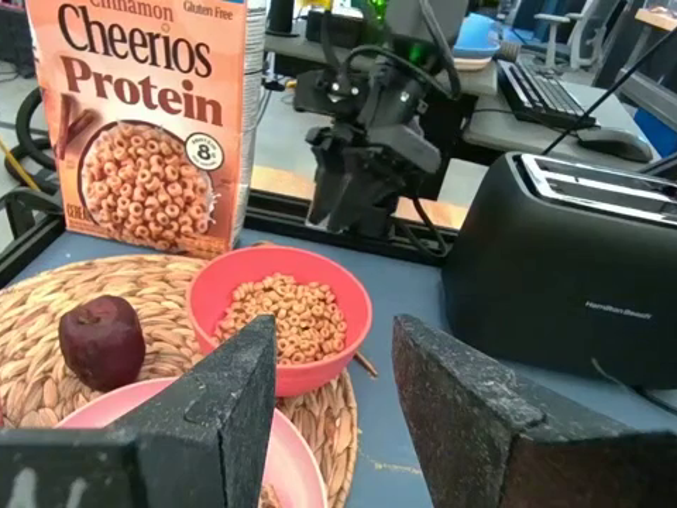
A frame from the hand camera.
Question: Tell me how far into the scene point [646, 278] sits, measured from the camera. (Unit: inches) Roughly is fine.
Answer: 16 inches.

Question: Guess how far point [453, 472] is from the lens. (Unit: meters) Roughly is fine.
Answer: 0.08 meters.

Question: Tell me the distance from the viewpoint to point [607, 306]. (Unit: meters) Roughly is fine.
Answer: 0.42 meters.

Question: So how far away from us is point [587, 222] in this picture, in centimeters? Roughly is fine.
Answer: 38 centimeters.

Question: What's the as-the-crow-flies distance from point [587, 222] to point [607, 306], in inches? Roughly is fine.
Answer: 3 inches.

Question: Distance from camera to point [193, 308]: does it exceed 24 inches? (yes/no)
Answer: No.

